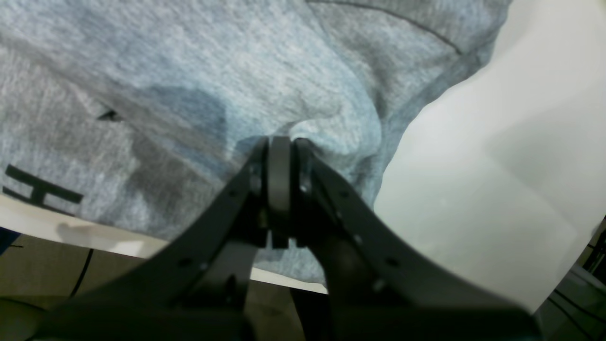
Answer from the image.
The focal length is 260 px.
What's the depth of pixel (401, 181) in this frame (cm)?
Answer:
18.7cm
What's the 3D distance pixel (463, 175) to pixel (550, 104) (cm)?
Answer:
7.3cm
Depth to pixel (550, 104), please. Report lengths in cm.
Answer:
17.7cm
What distance separates pixel (496, 59) from the camera (cm)?
Answer:
15.8cm
Out of pixel (476, 192) and pixel (446, 136), which one is the farther away?
Answer:
pixel (476, 192)
Estimate depth: pixel (463, 175). Report lengths in cm.
Answer:
19.7cm
